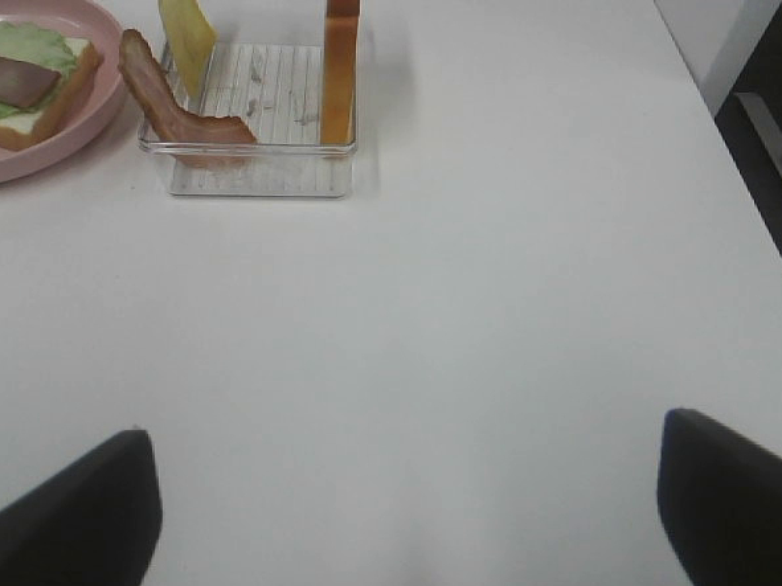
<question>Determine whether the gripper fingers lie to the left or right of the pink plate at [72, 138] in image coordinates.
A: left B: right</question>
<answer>B</answer>
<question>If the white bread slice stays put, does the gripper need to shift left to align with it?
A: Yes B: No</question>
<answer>A</answer>
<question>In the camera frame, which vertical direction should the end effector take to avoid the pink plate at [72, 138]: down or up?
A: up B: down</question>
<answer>B</answer>
